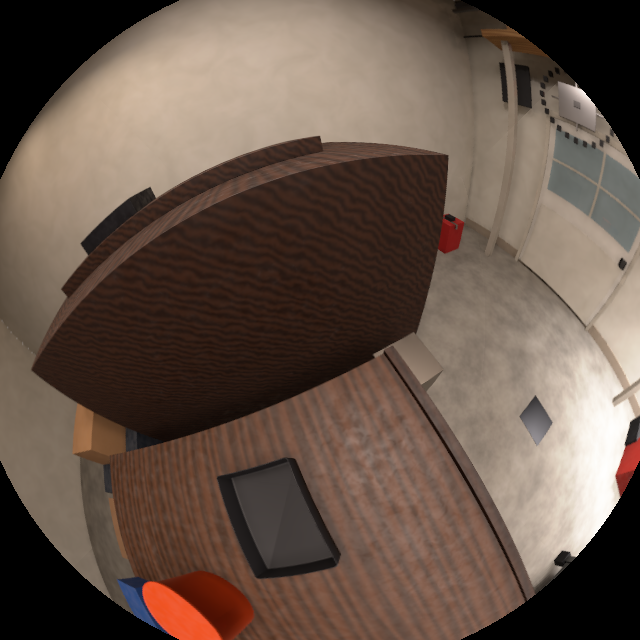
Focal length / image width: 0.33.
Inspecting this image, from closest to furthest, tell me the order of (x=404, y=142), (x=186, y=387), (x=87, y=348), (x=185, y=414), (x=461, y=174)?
(x=87, y=348)
(x=186, y=387)
(x=185, y=414)
(x=404, y=142)
(x=461, y=174)

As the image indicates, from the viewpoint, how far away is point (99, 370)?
0.533 metres

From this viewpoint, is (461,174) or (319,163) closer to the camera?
(319,163)

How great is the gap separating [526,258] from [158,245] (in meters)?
3.669

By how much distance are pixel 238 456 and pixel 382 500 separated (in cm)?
50.3

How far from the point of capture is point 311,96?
3.442 ft

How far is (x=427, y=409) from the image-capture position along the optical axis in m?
0.572

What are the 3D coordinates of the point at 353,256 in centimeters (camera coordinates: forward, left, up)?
(71.4, -11.8, 22.4)

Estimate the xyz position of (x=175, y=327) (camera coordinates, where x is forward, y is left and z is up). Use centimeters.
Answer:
(60.7, 49.7, -2.6)

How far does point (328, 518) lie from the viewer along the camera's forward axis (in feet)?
1.425

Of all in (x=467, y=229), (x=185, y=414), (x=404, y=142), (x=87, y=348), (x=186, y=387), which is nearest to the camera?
(x=87, y=348)

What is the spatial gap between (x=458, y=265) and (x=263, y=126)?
8.399 ft

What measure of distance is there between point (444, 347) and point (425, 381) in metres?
0.962

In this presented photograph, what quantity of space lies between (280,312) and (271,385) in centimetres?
53.1

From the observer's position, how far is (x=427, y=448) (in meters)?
0.517

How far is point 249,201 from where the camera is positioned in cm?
45.4

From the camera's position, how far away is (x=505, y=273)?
1.941 m

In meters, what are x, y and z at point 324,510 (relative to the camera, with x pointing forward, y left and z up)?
(0.454, -0.014, -0.578)

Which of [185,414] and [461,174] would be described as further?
[461,174]

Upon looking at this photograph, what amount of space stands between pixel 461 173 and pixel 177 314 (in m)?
3.642

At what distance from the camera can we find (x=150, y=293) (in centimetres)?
48.6

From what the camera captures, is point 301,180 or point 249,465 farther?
point 249,465

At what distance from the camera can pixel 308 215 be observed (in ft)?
1.791
